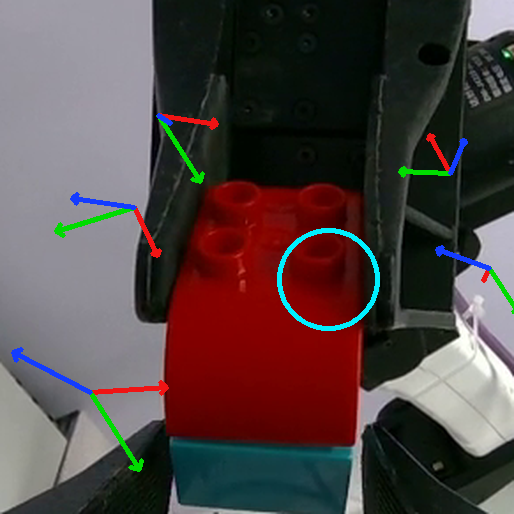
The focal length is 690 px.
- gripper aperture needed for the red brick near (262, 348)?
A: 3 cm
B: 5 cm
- A
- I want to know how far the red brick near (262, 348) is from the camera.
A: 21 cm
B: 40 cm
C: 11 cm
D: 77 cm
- C
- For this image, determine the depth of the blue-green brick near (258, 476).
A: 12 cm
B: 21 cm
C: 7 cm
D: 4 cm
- A
